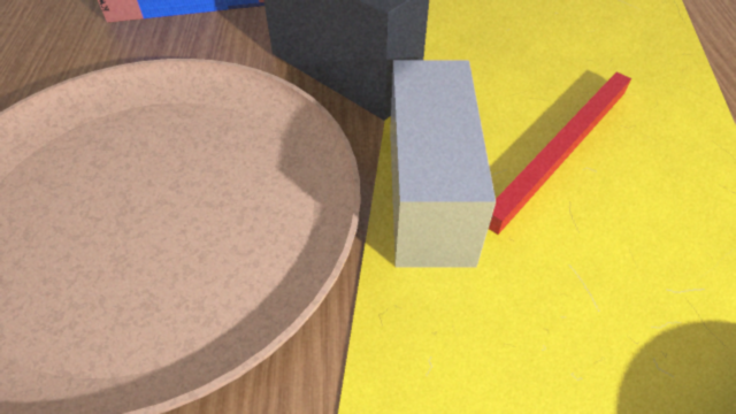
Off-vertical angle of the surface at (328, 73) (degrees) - 0 deg
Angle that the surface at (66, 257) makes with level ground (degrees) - 0 deg
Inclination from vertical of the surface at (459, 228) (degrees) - 0 deg
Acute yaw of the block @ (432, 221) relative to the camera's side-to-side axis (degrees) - 90 deg
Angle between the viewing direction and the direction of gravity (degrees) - 39 deg
